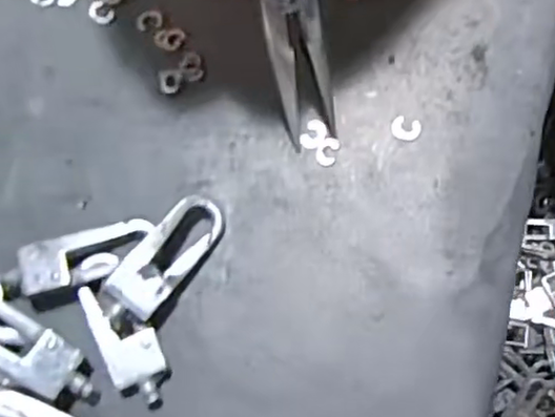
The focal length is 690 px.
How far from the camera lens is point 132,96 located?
216mm

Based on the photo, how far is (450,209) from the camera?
0.199 meters

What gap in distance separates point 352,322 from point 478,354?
3.7 cm

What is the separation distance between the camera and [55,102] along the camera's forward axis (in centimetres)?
21.8

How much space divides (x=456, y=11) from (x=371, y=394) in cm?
12.2

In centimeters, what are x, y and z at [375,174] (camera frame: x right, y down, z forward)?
(3.0, -1.0, 20.5)

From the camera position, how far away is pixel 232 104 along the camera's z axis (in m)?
0.214

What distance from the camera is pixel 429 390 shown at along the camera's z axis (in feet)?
0.614

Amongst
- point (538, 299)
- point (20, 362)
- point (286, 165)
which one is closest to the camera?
point (20, 362)

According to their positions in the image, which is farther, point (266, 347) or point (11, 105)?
point (11, 105)

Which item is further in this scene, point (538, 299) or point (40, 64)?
point (538, 299)

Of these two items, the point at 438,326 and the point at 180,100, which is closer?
the point at 438,326

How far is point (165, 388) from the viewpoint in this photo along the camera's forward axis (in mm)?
191

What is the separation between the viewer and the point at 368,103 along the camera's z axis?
211mm

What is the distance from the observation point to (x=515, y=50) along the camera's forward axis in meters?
0.215

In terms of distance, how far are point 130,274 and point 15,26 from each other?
9.0 cm

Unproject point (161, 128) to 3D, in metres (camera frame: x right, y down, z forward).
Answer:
(-0.034, -0.023, 0.213)

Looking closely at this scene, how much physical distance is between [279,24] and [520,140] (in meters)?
0.079

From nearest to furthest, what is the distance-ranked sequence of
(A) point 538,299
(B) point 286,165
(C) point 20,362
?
(C) point 20,362
(B) point 286,165
(A) point 538,299

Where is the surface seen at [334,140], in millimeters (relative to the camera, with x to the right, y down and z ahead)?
(18, -20, 209)

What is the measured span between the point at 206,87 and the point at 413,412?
0.376 feet

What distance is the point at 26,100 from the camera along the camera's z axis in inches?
8.65

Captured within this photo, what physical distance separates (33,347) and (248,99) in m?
0.094
